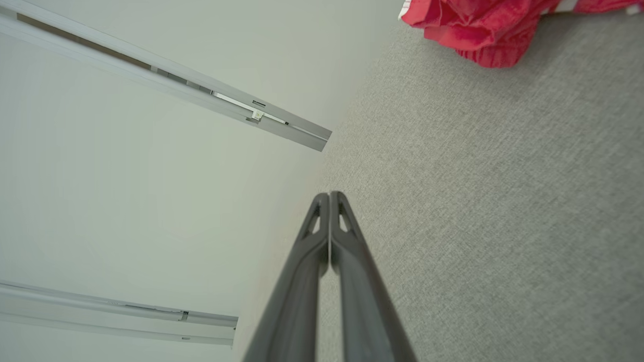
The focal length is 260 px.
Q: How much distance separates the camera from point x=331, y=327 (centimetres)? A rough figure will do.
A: ~25 centimetres
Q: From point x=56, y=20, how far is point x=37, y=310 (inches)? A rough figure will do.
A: ~46 inches
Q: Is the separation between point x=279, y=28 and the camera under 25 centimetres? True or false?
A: false
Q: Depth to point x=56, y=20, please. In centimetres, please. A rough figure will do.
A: ~53 centimetres
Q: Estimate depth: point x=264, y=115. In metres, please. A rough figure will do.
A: ~0.72 metres
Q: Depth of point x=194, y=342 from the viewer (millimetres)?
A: ~1126 millimetres
